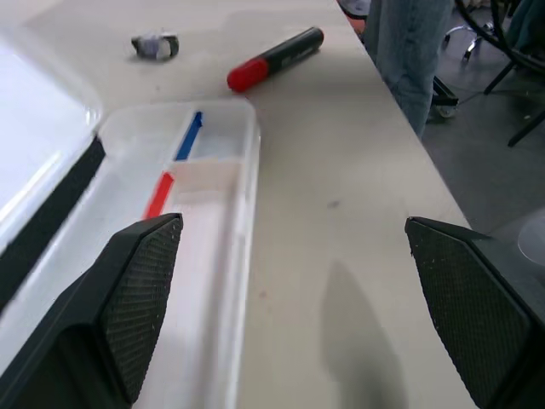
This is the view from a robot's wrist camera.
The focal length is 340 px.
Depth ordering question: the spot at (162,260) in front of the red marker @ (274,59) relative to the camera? yes
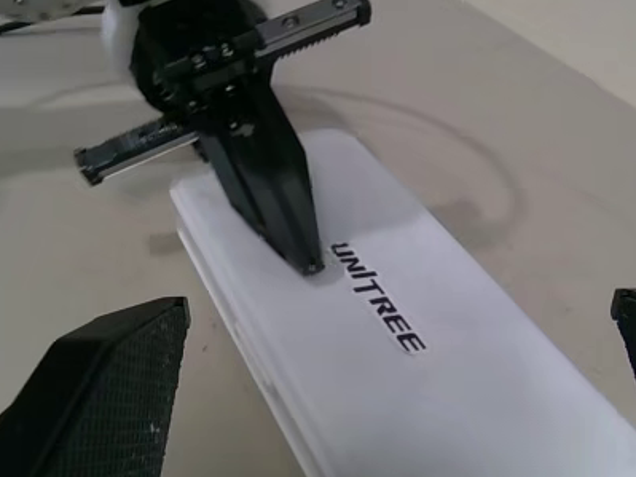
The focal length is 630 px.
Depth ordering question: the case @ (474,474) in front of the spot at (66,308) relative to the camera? yes
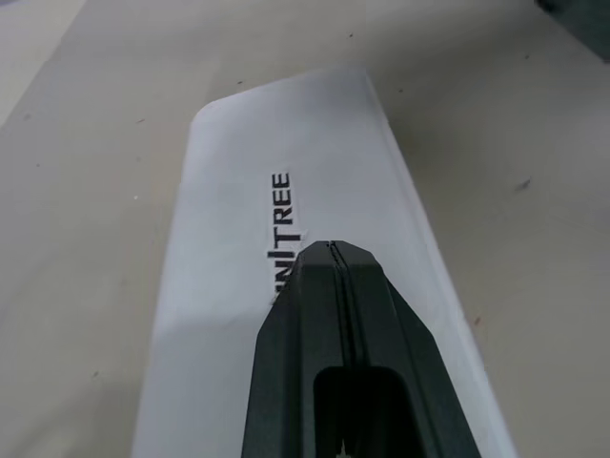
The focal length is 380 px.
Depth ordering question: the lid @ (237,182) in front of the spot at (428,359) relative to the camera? no
